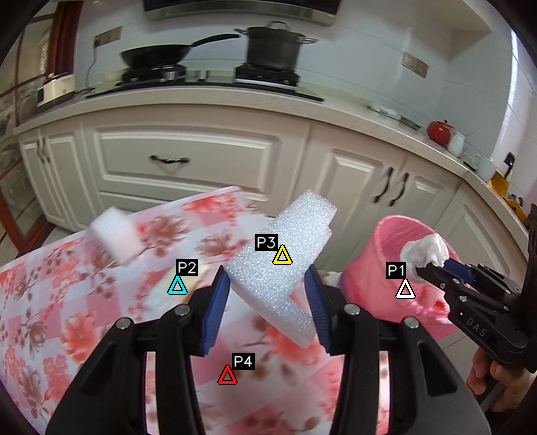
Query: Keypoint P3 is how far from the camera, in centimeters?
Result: Approximately 11.6cm.
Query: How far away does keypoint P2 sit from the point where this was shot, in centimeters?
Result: Approximately 22.6cm.
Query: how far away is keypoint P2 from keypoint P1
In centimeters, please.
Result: Approximately 36.9cm.
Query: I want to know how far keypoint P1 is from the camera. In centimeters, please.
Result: Approximately 29.8cm.
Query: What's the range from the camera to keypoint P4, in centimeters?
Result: Approximately 17.9cm.
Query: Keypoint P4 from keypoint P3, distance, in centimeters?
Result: Approximately 17.2cm.
